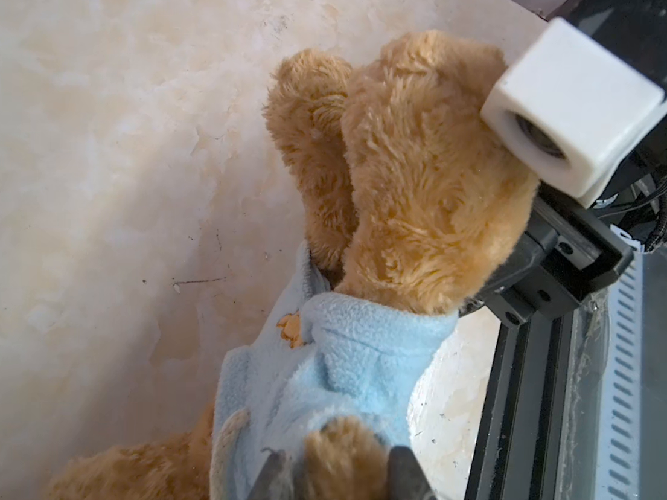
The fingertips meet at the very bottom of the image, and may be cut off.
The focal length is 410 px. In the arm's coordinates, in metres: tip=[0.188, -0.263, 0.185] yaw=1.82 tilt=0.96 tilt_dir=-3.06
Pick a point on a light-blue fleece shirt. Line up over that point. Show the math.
Light-blue fleece shirt: pixel (354, 363)
Where the gripper would land: (333, 477)
Offset right in the image ≈ 0.010 m
Offset up in the image ≈ 0.028 m
Image right, in the arm's axes = (cos(yaw), sin(yaw)) = (cos(1.82), sin(1.82)) = (-0.247, 0.969)
Image up, in the arm's axes = (-sin(yaw), cos(yaw)) = (-0.969, -0.247)
Move = offset right × image right + offset up × image up = 0.010 × (-0.247, 0.969) + 0.028 × (-0.969, -0.247) = (-0.030, 0.003) m
Goal = tip + move = (0.188, -0.263) + (-0.030, 0.003) = (0.158, -0.260) m
Length of the move = √((-0.030)² + 0.003²) = 0.030 m
Lined up already (within 0.02 m)? 0.030 ≥ 0.02, so no
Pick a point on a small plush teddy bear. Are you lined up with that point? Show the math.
Small plush teddy bear: pixel (429, 182)
Where the gripper would land: (333, 477)
Offset right in the image ≈ 0.026 m
Offset up in the image ≈ 0.072 m
Image right, in the arm's axes = (cos(yaw), sin(yaw)) = (cos(1.82), sin(1.82)) = (-0.247, 0.969)
Image up, in the arm's axes = (-sin(yaw), cos(yaw)) = (-0.969, -0.247)
Move = offset right × image right + offset up × image up = 0.026 × (-0.247, 0.969) + 0.072 × (-0.969, -0.247) = (-0.076, 0.007) m
Goal = tip + move = (0.188, -0.263) + (-0.076, 0.007) = (0.112, -0.256) m
Length of the move = √((-0.076)² + 0.007²) = 0.076 m
Lined up (within 0.02 m)? 0.076 ≥ 0.02, so no
